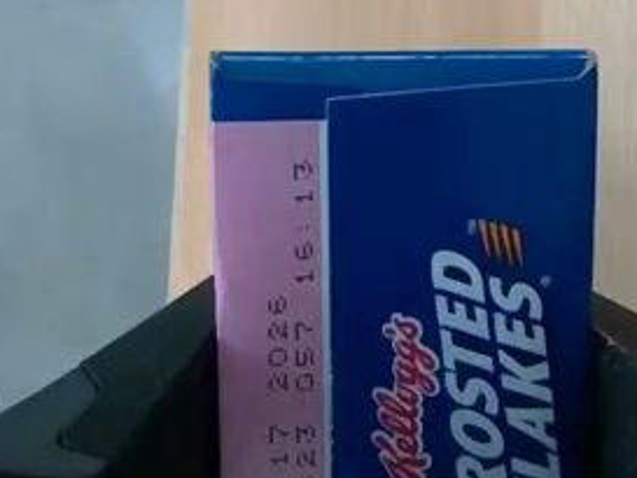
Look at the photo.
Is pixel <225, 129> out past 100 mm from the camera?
no
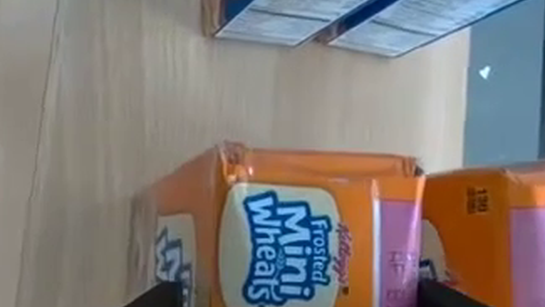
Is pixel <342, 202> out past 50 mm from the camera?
yes
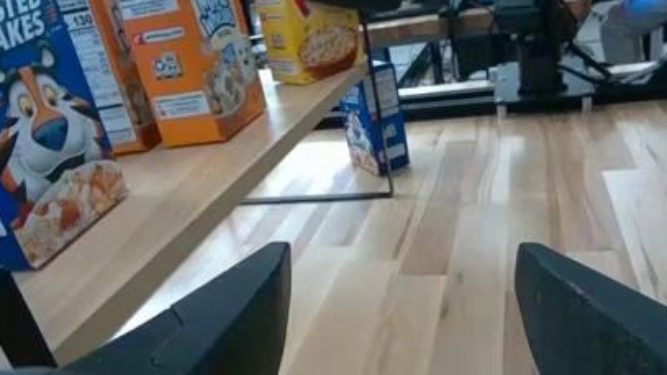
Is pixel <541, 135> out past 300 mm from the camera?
yes
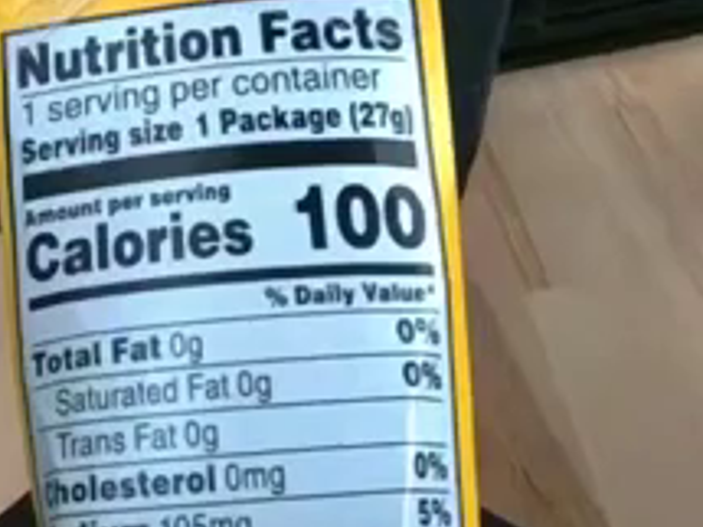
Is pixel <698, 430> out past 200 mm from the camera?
yes
